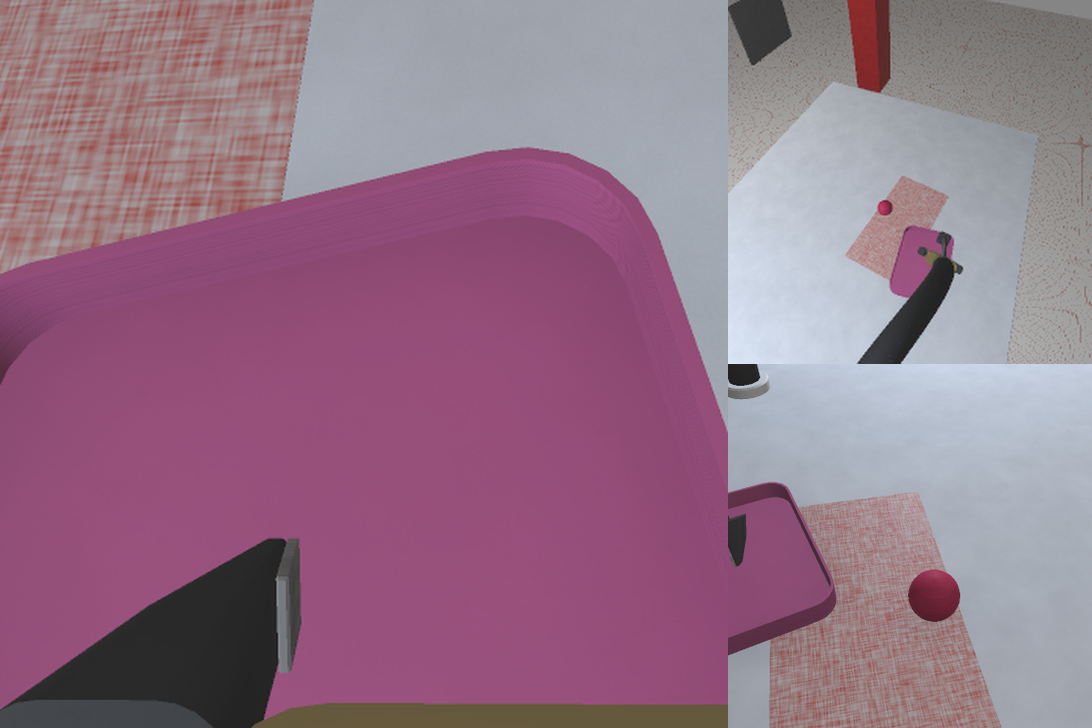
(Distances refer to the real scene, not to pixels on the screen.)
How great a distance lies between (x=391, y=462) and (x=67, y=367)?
0.309 feet

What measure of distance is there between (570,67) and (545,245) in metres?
0.060

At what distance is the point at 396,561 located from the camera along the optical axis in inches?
6.52

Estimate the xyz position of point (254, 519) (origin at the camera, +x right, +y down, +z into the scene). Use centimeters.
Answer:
(-2.6, 3.7, 17.6)

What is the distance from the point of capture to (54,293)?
0.634 feet

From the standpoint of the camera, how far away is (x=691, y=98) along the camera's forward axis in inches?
7.61

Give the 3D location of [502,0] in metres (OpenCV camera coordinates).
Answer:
(0.042, -0.111, 0.218)

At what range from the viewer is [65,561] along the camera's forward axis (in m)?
0.182

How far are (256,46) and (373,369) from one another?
0.120 meters

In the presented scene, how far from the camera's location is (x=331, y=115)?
0.709ft

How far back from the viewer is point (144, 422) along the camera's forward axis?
19.1 centimetres

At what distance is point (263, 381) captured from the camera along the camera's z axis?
7.38 inches

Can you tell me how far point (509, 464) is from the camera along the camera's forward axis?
16.7cm

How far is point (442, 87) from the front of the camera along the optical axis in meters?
0.211

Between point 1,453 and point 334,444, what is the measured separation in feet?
0.296

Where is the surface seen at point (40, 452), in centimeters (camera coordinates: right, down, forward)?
(-8.5, 2.3, 19.4)
